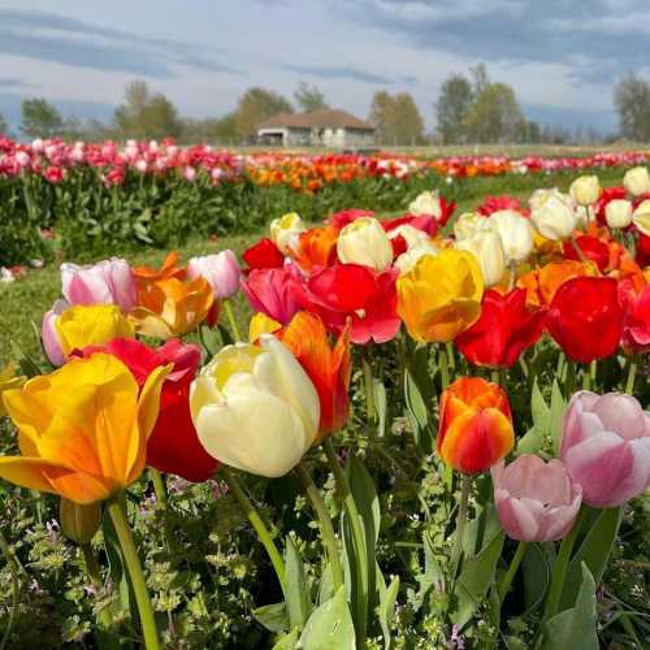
Judging by the image, how wide do you think the tulip @ (255, 408) is in mm?
62 mm
Find the depth of the green stem @ (356, 537). Answer in mm.
643 mm
Tell me how long the orange tulip @ (323, 367) is, end to end. Answer in mm.
65 mm
